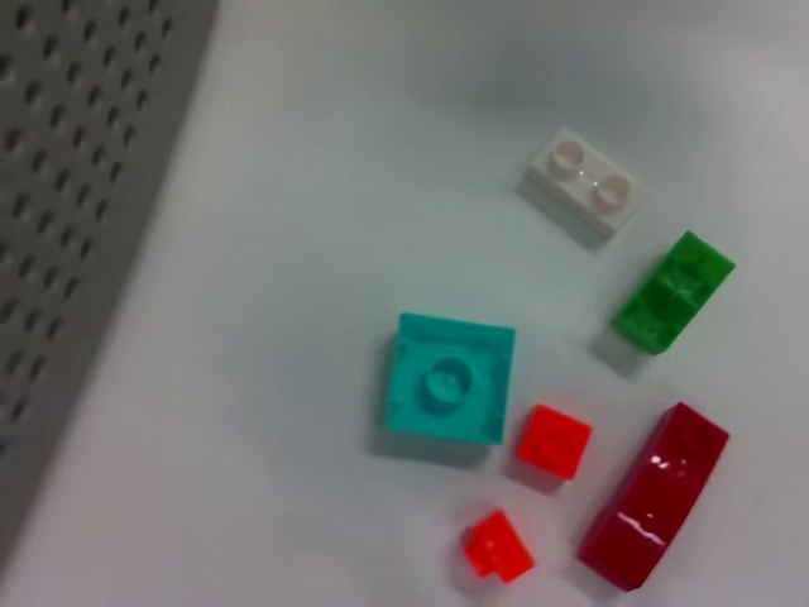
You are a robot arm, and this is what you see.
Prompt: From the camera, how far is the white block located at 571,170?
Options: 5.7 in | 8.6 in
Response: 8.6 in

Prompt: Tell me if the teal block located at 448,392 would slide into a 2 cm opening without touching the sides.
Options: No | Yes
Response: No

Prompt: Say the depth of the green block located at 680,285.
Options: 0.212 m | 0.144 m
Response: 0.212 m

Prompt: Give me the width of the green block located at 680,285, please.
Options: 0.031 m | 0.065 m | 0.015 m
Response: 0.015 m

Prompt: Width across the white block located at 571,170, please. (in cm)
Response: 1.7 cm

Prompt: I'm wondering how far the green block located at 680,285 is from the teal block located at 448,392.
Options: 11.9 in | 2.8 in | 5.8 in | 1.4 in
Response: 2.8 in

